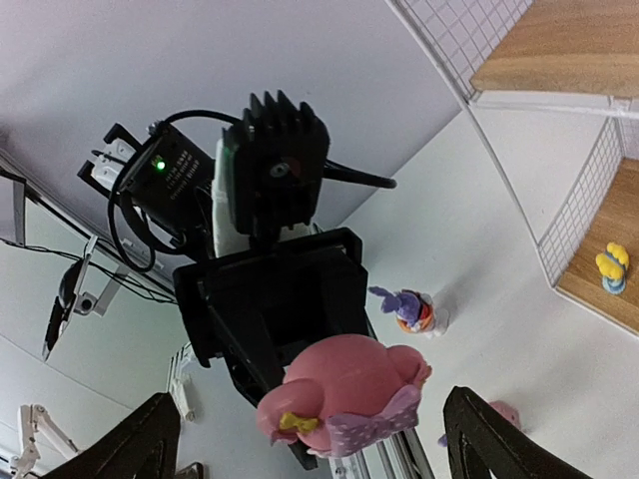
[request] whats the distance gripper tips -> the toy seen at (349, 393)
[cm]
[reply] 1.6 centimetres
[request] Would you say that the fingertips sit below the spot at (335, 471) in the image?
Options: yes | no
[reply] no
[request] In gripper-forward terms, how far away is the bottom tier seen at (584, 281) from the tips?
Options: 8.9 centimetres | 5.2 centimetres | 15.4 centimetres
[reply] 15.4 centimetres
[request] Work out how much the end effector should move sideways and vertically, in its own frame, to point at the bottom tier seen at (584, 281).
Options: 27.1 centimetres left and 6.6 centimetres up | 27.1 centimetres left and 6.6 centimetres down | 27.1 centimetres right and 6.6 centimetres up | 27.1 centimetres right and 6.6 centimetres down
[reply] 27.1 centimetres right and 6.6 centimetres down
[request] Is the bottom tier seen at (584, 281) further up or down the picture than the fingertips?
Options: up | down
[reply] up
